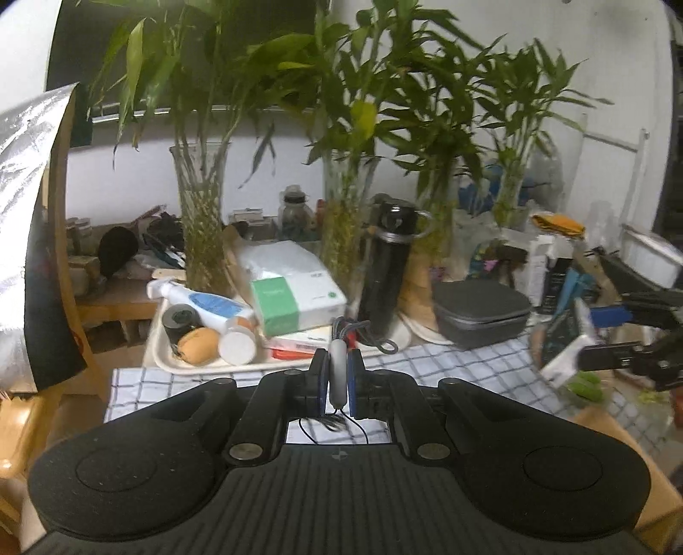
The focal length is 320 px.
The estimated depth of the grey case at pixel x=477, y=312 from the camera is 513 mm.
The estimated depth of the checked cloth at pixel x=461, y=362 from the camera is 505 mm.
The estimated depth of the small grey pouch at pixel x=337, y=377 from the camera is 119 mm.
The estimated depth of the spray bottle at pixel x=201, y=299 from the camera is 503 mm.
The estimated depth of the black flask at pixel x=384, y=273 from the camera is 471 mm.
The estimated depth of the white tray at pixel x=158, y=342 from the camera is 435 mm.
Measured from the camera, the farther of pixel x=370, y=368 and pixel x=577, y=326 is pixel x=370, y=368.
